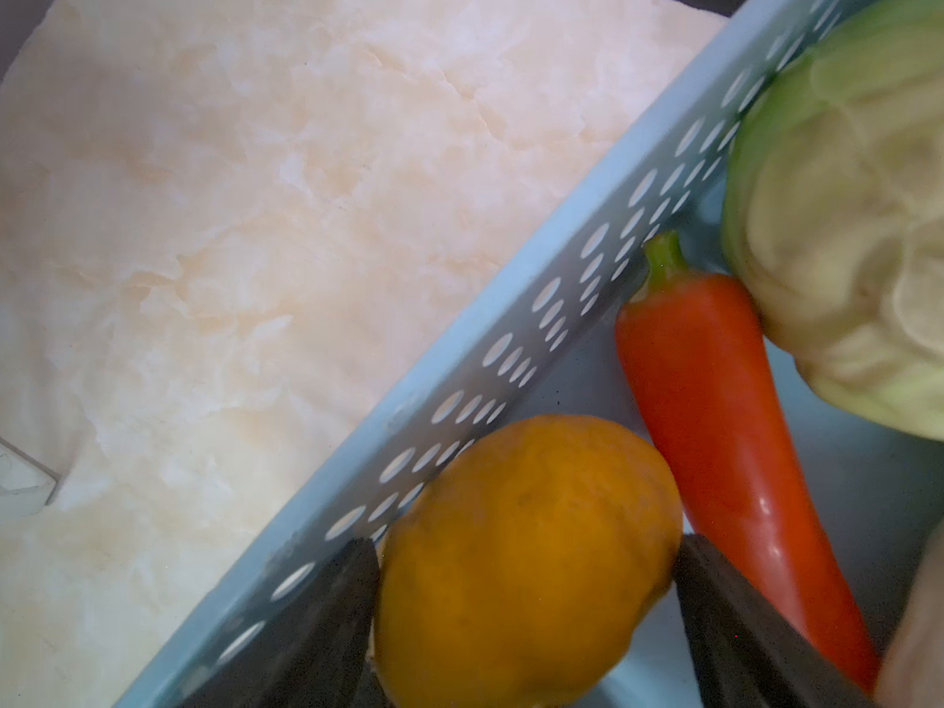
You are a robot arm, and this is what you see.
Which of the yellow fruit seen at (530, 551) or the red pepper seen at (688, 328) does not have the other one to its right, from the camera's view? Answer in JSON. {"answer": "the red pepper"}
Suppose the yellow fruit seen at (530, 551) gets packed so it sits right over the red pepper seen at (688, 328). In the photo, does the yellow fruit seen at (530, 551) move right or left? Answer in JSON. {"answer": "right"}
